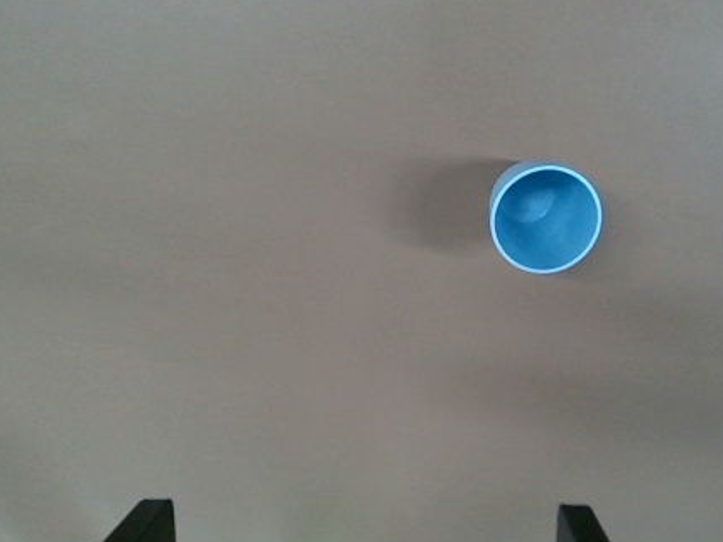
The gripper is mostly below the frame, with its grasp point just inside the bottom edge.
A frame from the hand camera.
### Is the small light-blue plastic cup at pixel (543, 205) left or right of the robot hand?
To center on the small light-blue plastic cup at pixel (543, 205), the arm must translate right.

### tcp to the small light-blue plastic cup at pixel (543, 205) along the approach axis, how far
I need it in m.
Along the gripper's pointing direction, the small light-blue plastic cup at pixel (543, 205) lies ahead of the fingertips by 0.408 m.

